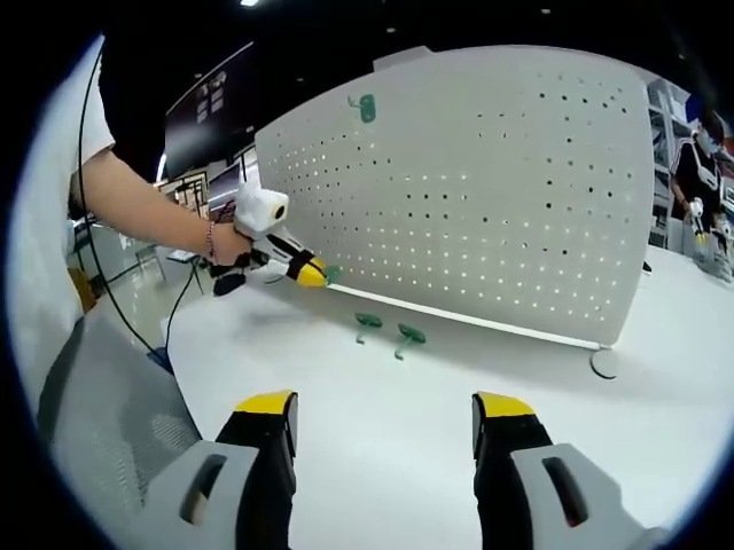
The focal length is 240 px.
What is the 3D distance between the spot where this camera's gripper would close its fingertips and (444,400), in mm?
130

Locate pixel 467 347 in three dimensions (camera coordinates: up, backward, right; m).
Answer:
(-0.086, -0.293, 0.112)

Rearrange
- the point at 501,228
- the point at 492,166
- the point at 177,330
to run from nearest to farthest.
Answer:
the point at 492,166 < the point at 501,228 < the point at 177,330

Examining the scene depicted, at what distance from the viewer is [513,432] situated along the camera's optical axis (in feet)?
0.21

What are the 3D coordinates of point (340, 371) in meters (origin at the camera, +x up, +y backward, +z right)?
(-0.110, -0.280, -0.050)

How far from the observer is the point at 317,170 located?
38.5cm

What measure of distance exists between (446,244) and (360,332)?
0.572ft

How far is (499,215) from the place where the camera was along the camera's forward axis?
0.26 meters

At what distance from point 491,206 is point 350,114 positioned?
245mm

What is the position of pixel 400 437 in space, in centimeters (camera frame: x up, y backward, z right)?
(-14.5, -19.2, 1.9)

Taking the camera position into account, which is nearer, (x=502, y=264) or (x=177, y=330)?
(x=502, y=264)

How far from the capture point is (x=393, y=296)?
40.6 cm

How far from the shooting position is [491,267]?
28.7cm

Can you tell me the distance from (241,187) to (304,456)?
35.2cm

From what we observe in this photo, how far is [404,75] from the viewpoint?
0.23 m

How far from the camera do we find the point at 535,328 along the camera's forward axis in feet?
0.92

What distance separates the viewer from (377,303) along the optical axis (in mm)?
422

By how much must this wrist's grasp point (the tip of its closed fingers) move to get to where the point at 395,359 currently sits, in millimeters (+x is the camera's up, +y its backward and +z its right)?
(-42, -165, 7)

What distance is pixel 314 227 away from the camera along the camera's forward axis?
0.45 metres

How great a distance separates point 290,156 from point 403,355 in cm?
41.1

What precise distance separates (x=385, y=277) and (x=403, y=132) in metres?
0.23

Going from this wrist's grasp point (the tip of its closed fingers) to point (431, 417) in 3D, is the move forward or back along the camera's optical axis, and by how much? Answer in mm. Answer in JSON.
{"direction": "forward", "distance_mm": 80}

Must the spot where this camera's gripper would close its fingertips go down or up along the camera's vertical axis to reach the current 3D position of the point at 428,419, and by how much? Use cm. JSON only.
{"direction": "down", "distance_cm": 7.9}

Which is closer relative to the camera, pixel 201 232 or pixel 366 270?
pixel 201 232

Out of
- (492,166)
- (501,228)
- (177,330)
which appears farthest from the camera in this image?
(177,330)

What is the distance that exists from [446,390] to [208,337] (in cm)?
41.4

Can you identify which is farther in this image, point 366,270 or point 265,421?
point 366,270
